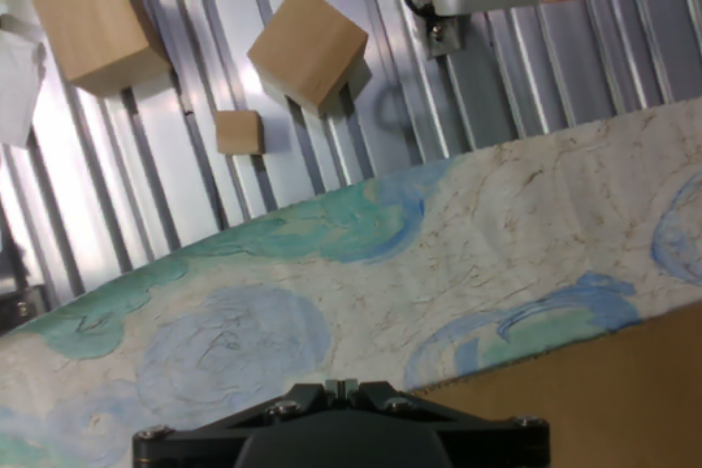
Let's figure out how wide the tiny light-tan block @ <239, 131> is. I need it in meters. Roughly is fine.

0.03

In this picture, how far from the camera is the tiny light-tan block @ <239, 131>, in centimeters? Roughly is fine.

42

